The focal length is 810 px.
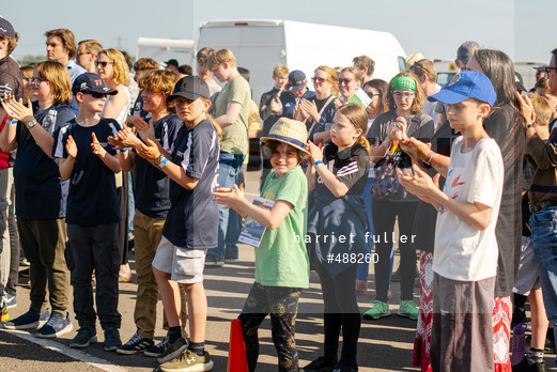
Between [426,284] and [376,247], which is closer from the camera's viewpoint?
[426,284]

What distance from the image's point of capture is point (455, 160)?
12.8 feet

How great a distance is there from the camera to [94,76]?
20.0 feet

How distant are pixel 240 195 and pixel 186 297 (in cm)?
151

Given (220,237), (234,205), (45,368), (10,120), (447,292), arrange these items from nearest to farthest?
(447,292)
(234,205)
(45,368)
(10,120)
(220,237)

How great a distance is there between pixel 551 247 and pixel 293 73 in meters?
7.20

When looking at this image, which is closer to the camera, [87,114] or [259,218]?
[259,218]

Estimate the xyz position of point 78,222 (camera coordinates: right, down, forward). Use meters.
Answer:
(-1.47, 0.27, 6.17)

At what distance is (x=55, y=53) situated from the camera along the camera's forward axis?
761cm

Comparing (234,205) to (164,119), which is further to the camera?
(164,119)

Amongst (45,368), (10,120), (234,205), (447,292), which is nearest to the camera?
(447,292)

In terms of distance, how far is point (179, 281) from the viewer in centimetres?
552

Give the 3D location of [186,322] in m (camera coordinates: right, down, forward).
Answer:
(-0.69, 1.04, 6.33)

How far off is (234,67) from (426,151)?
15.6 feet

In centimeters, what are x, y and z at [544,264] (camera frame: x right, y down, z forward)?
(160, 47, 477)

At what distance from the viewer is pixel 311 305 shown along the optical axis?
7.63 m

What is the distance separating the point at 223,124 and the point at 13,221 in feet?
7.33

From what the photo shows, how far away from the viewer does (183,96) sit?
550 centimetres

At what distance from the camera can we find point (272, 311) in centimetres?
464

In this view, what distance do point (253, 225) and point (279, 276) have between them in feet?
1.07

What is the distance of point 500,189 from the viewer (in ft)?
12.2

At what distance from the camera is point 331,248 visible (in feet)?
17.7

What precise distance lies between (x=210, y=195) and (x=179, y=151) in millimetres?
364
